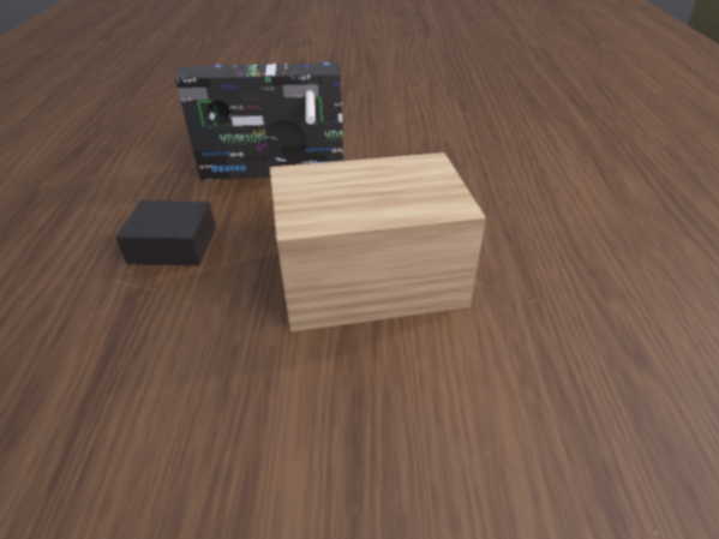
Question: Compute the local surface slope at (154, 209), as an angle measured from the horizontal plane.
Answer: 0°

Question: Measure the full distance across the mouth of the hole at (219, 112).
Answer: 1.9 centimetres

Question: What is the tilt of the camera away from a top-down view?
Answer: 51°

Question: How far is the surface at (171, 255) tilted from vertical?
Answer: 0°

